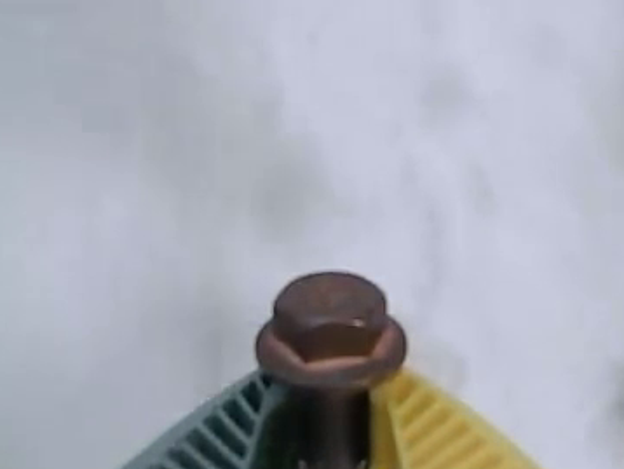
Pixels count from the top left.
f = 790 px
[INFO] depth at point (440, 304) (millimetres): 171
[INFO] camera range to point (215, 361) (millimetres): 178
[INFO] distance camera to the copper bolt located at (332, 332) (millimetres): 111
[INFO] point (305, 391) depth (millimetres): 111
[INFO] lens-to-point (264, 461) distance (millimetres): 101
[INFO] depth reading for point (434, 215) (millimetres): 166
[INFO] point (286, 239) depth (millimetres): 170
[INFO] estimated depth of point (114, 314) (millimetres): 177
